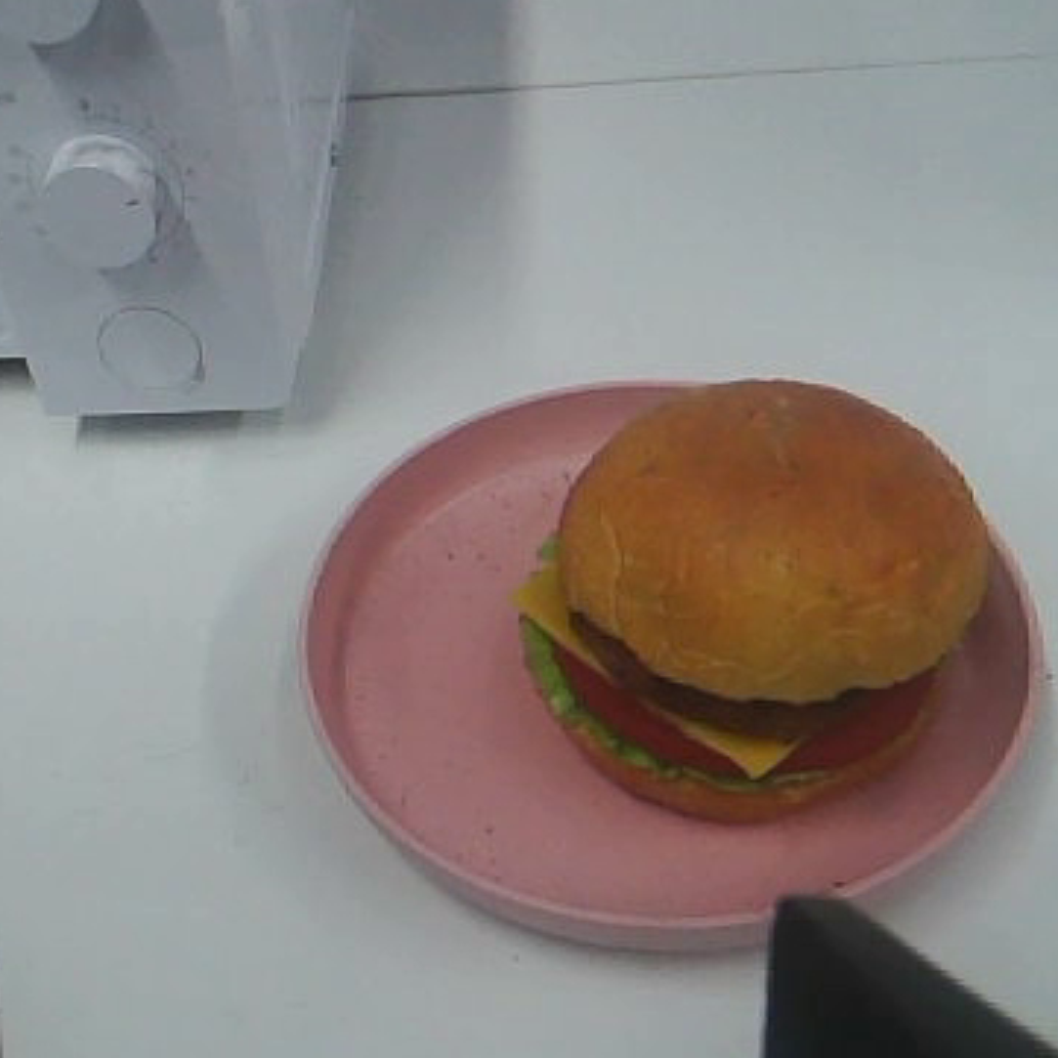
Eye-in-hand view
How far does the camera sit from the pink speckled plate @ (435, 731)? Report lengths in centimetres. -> 44.0 centimetres
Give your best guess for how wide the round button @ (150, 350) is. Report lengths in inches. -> 1.4 inches
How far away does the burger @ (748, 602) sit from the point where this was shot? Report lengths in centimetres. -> 35.2 centimetres
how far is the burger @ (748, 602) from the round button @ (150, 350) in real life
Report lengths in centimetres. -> 23.9 centimetres
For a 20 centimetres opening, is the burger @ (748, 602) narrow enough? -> yes
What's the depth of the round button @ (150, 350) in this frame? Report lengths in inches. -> 19.7 inches
